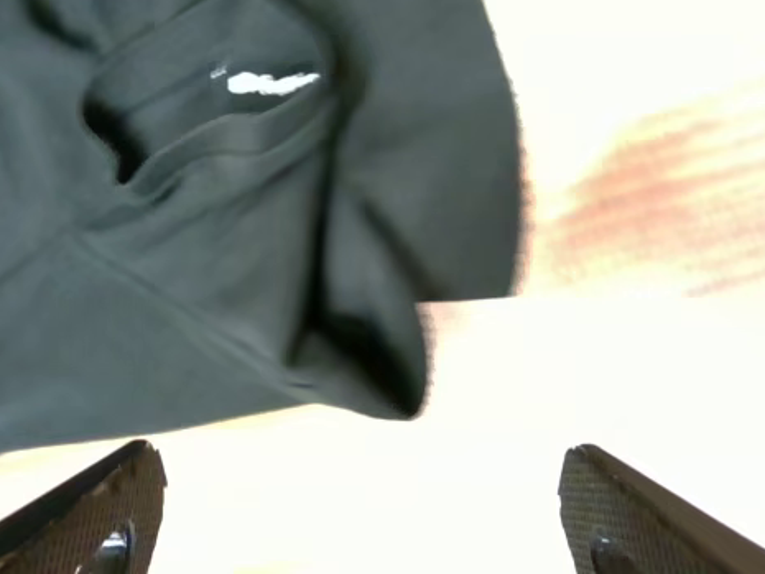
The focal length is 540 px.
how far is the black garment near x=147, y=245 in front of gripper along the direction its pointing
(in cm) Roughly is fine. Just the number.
15
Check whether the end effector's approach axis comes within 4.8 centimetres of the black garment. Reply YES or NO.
NO
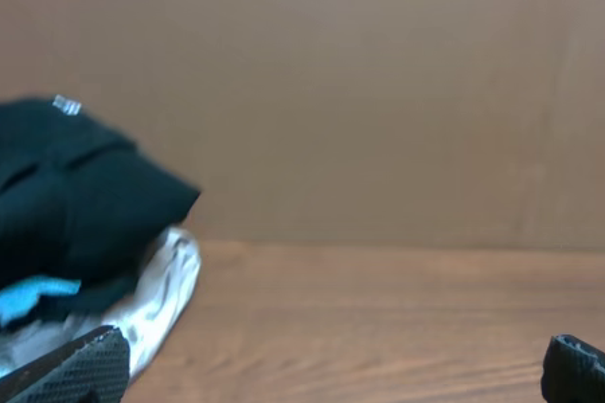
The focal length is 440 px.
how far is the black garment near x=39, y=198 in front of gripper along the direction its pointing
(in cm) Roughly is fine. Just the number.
21
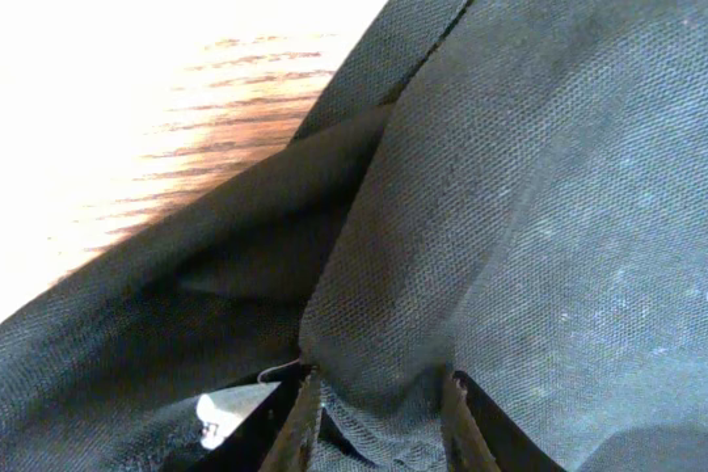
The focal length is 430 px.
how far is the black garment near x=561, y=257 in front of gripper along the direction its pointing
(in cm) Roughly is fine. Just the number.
1
